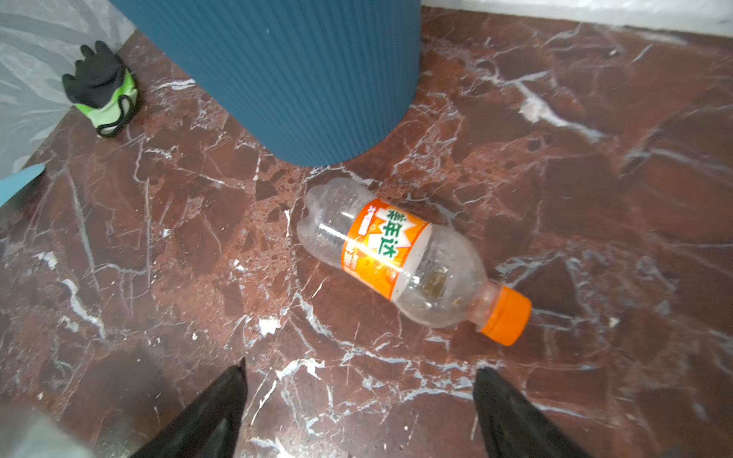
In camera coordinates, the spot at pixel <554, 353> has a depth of 16.9 centimeters.
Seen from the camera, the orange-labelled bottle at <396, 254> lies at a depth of 15.6 centimeters.
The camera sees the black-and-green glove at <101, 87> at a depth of 41.6 centimeters.
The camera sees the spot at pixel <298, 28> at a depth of 14.5 centimeters.
